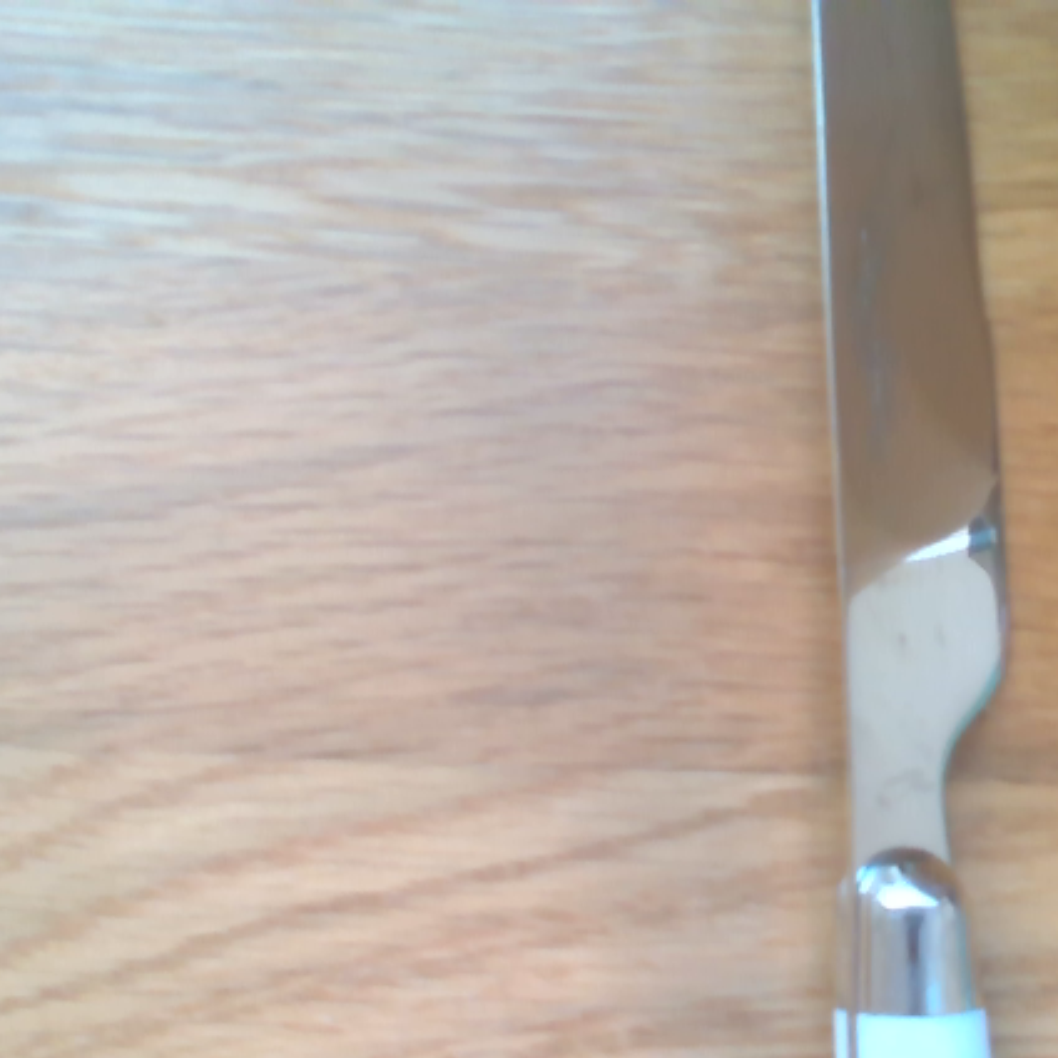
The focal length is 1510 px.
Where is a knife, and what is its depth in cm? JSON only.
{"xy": [907, 317], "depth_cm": 16.3}
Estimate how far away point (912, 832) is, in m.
0.156
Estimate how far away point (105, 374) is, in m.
0.160
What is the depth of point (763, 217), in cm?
16.4
